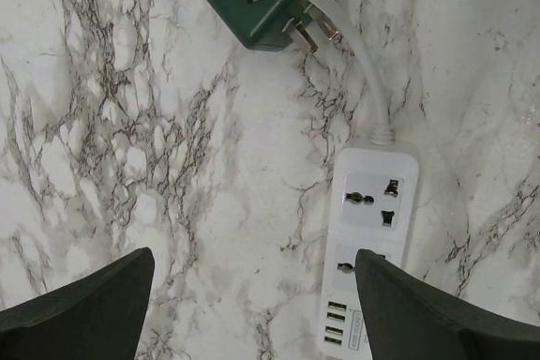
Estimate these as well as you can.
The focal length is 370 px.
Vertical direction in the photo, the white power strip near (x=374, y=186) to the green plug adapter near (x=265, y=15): up.
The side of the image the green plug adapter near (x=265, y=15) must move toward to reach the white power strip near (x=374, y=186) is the right.
